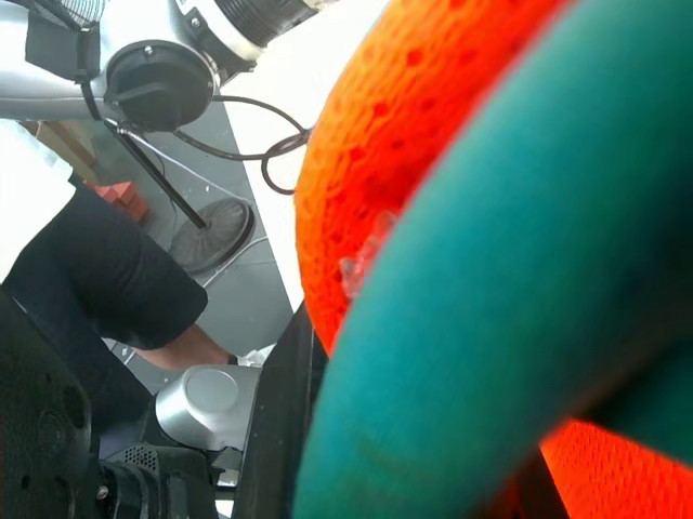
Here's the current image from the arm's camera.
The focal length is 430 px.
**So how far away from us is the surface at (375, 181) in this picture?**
About 6.6 cm

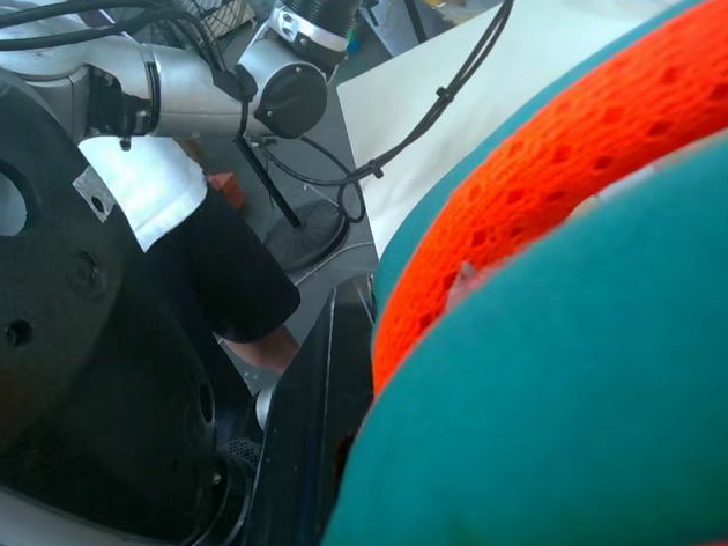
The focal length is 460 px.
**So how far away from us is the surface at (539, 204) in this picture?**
About 6.4 cm

